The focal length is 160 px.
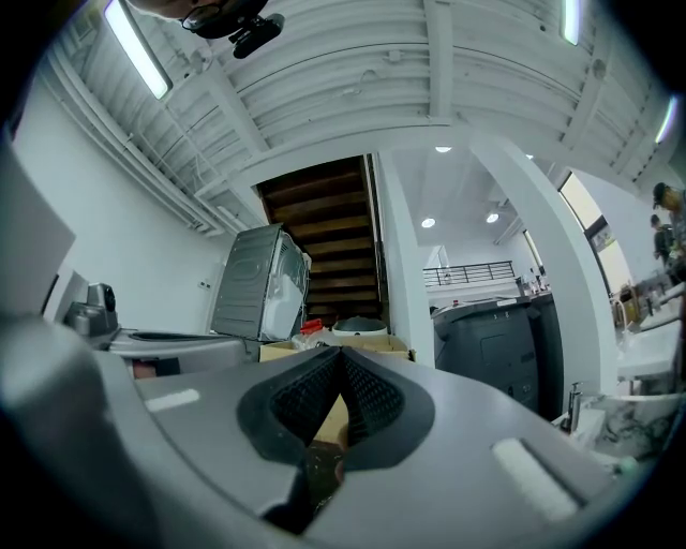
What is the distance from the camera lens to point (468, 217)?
484.3 cm

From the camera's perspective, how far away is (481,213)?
460.5 cm

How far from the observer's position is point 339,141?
1.12 metres

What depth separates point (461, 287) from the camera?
15.973 ft

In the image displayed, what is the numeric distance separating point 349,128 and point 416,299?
4.335 feet

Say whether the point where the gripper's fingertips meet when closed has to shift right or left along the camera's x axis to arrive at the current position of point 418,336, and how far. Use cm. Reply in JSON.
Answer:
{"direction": "right", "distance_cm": 31.4}

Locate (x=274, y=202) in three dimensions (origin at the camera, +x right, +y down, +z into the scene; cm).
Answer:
(-82.2, -81.3, 177.7)

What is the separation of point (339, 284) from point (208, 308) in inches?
82.67

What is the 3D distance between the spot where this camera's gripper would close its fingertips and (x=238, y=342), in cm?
7.5

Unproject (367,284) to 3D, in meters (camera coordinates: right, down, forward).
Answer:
(0.313, 0.195, 2.152)

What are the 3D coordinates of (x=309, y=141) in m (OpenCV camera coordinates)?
(-0.285, -1.066, 1.120)

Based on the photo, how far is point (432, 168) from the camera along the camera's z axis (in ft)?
11.55

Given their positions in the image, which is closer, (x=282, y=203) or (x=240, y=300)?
(x=240, y=300)

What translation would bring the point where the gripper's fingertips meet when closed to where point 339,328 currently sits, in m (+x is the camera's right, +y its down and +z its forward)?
(-0.032, 0.452, 1.245)

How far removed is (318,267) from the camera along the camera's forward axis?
215.8 centimetres

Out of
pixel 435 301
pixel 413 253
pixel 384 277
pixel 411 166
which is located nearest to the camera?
pixel 413 253

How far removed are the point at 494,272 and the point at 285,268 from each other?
691.7 centimetres

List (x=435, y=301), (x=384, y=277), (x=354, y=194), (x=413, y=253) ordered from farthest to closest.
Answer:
(x=435, y=301) > (x=384, y=277) > (x=354, y=194) > (x=413, y=253)

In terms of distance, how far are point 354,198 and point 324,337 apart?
1.39 meters

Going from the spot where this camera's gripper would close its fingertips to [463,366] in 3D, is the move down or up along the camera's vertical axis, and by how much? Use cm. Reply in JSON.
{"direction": "down", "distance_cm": 40.9}

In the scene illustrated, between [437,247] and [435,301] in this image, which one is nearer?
[435,301]

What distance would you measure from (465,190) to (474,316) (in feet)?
16.95

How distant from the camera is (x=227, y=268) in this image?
1.09 metres

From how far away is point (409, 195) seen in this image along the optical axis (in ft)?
14.32

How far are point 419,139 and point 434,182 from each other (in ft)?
12.13

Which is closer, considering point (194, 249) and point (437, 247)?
point (194, 249)

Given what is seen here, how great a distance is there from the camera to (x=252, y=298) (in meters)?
0.93
